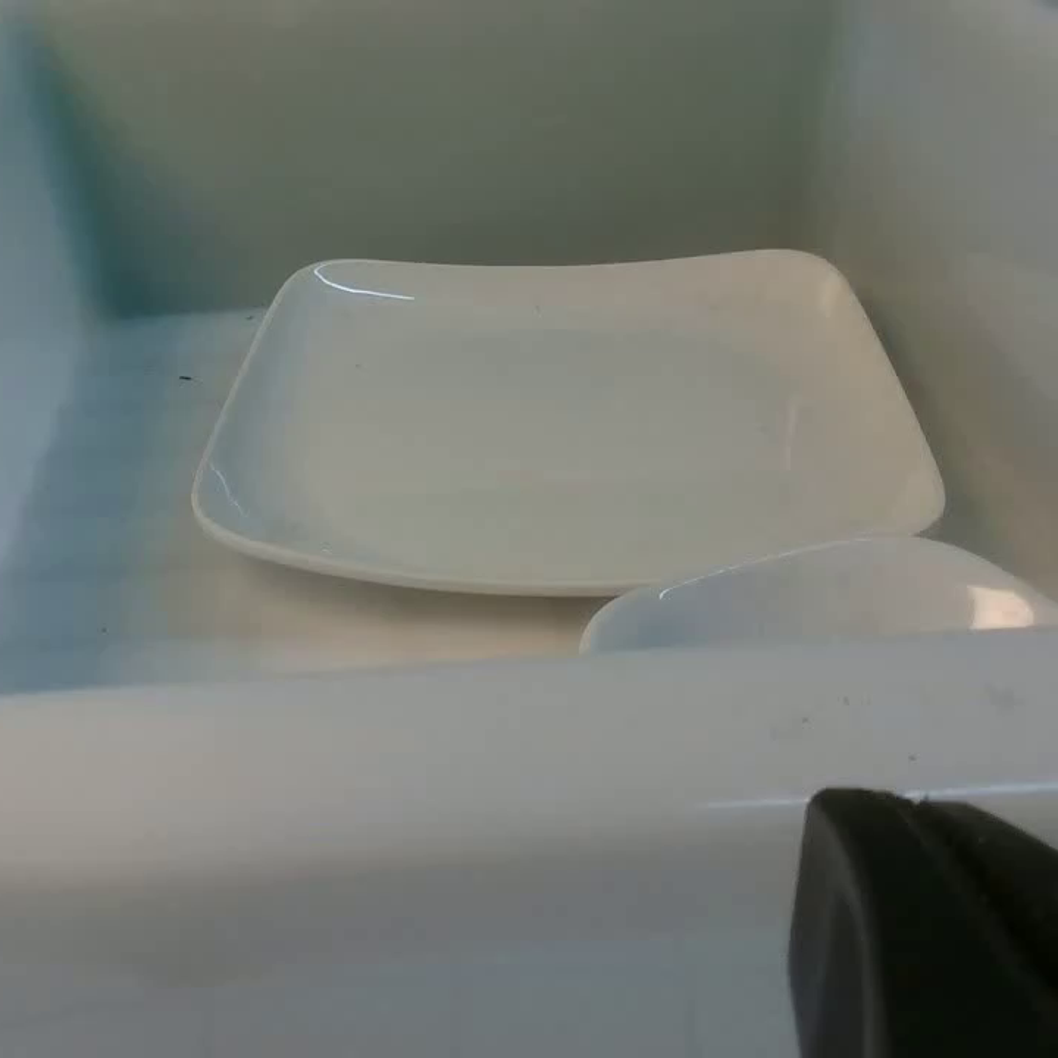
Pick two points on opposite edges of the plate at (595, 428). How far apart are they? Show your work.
Physical span ≈ 23.9 cm
Opposite edges: (213, 433), (914, 418)
Span in the image = √((914 - 213)² + (433 - 418)²) = 701 px
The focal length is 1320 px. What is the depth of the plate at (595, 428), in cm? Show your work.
Distance = focal length · physical span / span in the image = 1320 · 23.9 / 701 = 45.0 cm
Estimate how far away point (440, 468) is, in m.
0.454
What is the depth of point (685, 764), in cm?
14.7
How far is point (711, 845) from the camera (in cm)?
14.2
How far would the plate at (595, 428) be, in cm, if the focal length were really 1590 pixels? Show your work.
Distance = focal length · physical span / span in the image = 1590 · 23.9 / 701 = 54.2 cm
